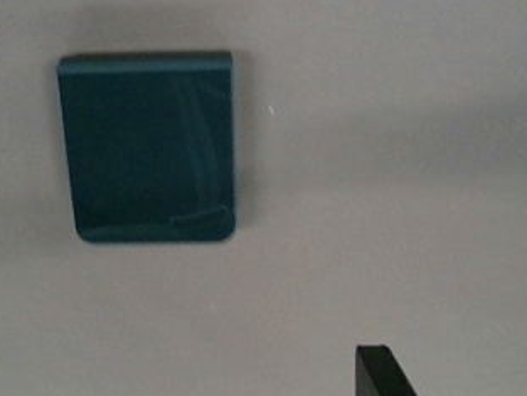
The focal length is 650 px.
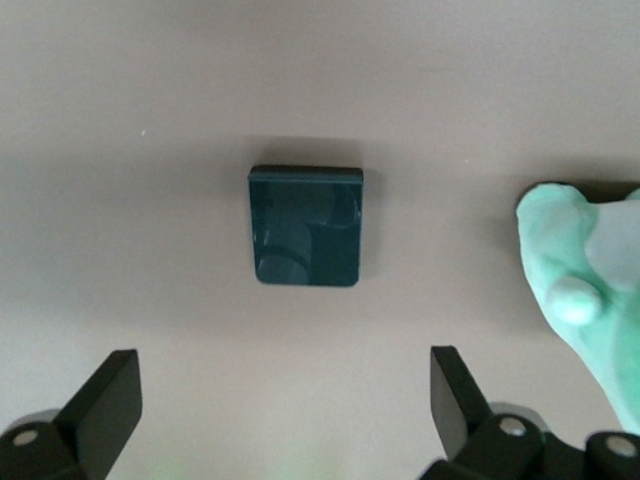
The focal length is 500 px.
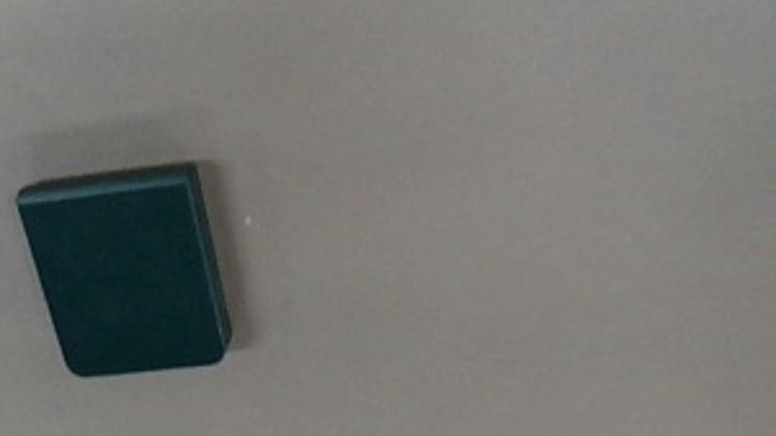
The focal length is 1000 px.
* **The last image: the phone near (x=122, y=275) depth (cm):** 40.1
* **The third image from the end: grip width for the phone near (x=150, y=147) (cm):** 7.0
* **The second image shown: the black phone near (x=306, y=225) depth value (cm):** 31.7
